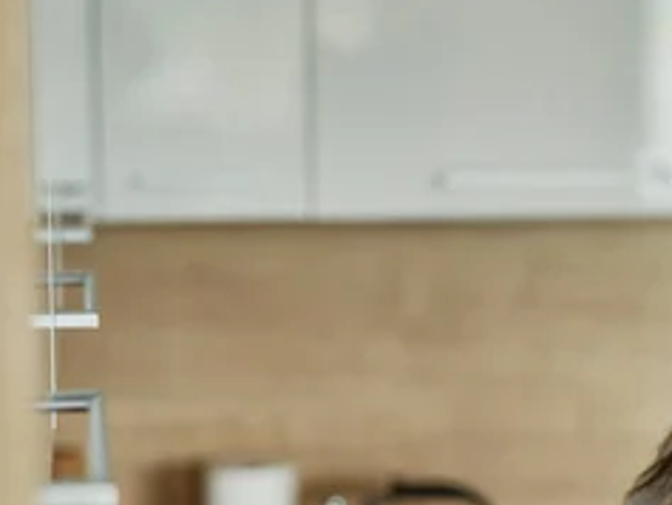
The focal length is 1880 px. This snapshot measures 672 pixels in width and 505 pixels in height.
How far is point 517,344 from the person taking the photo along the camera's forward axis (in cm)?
257

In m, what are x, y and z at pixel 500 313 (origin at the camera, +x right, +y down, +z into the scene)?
(0.23, 0.08, 2.57)

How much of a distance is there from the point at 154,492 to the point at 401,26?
741 mm

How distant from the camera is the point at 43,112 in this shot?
7.08 feet

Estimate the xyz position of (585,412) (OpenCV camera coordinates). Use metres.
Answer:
(0.34, 0.22, 2.58)

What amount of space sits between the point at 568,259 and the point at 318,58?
21.5 inches

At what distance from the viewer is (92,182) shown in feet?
7.18

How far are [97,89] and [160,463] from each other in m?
0.58

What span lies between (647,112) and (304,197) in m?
0.42

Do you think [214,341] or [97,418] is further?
[214,341]

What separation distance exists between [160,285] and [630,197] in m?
0.66

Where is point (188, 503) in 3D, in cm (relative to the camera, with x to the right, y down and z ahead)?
(-20, 34, 254)

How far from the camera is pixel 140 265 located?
8.23 feet

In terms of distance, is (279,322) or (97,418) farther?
(279,322)

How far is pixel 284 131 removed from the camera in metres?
2.21

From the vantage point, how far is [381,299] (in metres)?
2.55

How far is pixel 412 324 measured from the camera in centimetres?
256

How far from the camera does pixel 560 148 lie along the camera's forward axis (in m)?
2.23

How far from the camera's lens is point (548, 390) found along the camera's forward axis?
2574 mm

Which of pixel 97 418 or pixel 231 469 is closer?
pixel 97 418

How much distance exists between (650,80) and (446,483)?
62 centimetres
